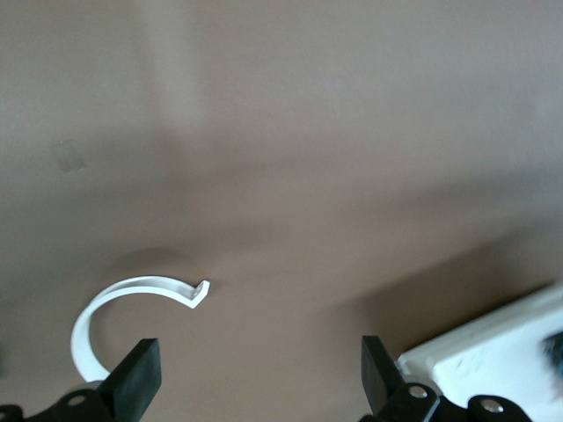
> What's the camera depth reading for the spot at pixel (407, 344) in mm?
Roughly 467 mm.
> How distant is the spot at pixel (407, 344) from the spot at pixel (515, 192) in mm?
Roughly 243 mm.
> How far does the camera sit from the spot at pixel (436, 338) in mm?
Roughly 469 mm.
> Need depth of the spot at pixel (211, 251) from the camera. Give it in mm.
Roughly 390 mm.
> Find the depth of the spot at pixel (173, 90). Give it in mm.
Roughly 336 mm.
> Ranking the spot at pixel (383, 25) and the spot at pixel (515, 192) by distance from the camera, which comes out farther?
The spot at pixel (515, 192).
> Estimate depth: the spot at pixel (267, 223). Give it in mm.
Roughly 390 mm.
